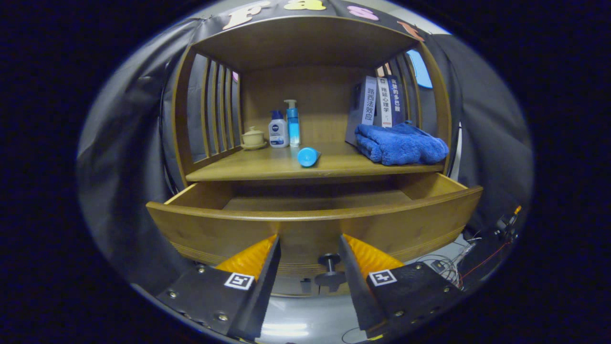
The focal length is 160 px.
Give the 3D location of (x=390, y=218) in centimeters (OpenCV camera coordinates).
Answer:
(7.9, 4.5, 13.4)

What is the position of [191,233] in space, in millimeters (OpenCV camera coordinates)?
(-146, 78, 140)

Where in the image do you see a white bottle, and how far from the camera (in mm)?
[278, 131], 470 mm

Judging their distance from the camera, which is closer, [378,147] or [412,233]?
[412,233]

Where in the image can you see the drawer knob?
(329, 263)

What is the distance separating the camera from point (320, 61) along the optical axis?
421mm

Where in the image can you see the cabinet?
[305, 43]

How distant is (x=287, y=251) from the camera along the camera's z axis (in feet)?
0.473

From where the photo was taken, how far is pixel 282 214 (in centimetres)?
13.5

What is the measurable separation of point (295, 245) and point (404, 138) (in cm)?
25.9

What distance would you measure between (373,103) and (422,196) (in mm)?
310

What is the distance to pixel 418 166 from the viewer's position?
237mm

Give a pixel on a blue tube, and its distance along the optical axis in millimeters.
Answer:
(308, 156), 248 millimeters

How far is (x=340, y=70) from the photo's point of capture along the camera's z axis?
45.6cm

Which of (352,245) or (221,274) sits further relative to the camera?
(352,245)

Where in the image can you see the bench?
(267, 168)

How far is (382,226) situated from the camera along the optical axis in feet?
0.450

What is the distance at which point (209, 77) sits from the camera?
26.9cm

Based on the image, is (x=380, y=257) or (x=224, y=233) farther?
(x=224, y=233)

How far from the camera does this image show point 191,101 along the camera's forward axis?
1.436 feet

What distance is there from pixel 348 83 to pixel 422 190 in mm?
498

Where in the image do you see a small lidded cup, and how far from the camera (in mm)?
(253,137), 459 mm

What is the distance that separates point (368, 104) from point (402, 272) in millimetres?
442
